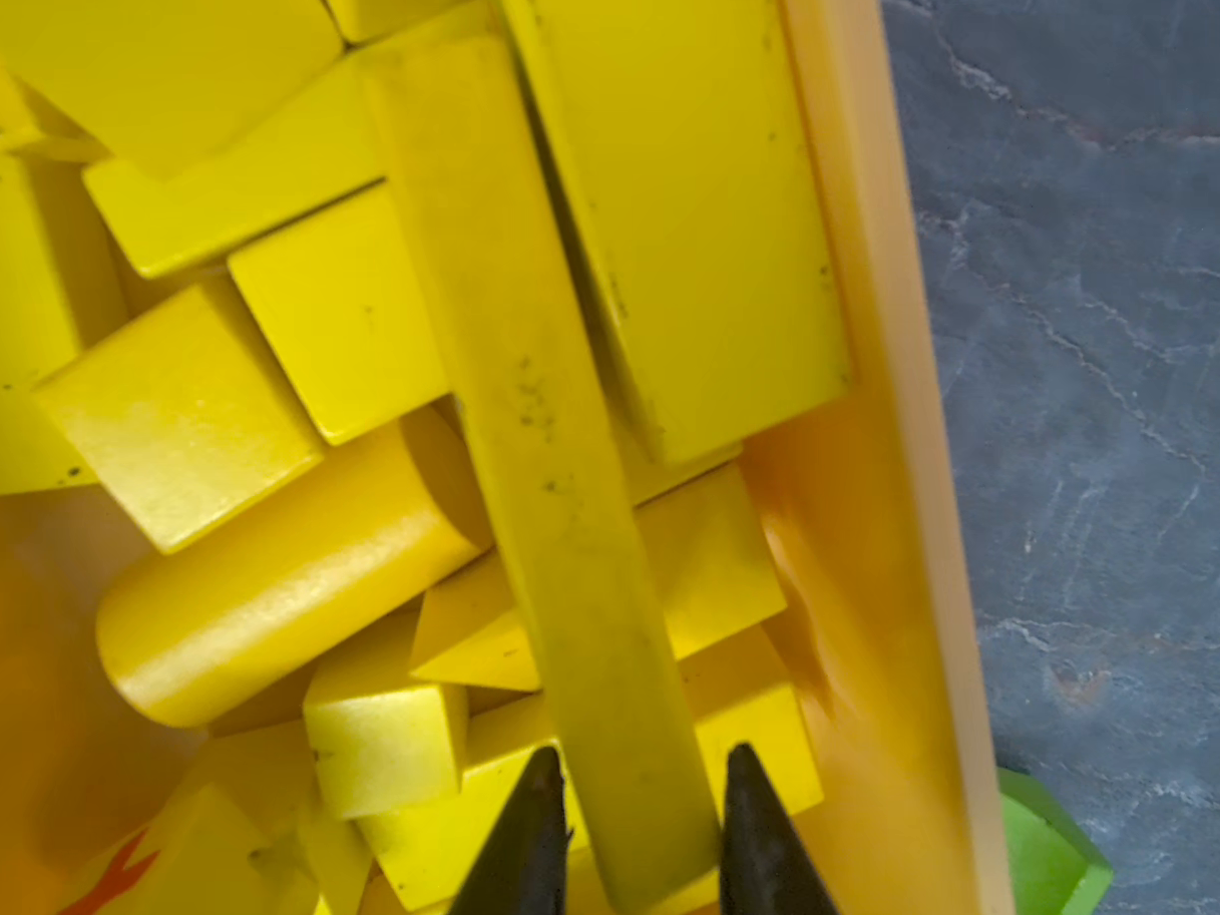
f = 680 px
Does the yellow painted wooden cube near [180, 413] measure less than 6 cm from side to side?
Yes.

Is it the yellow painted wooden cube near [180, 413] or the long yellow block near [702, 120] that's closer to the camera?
The long yellow block.

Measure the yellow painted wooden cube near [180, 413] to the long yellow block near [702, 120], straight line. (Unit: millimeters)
About 85 mm.

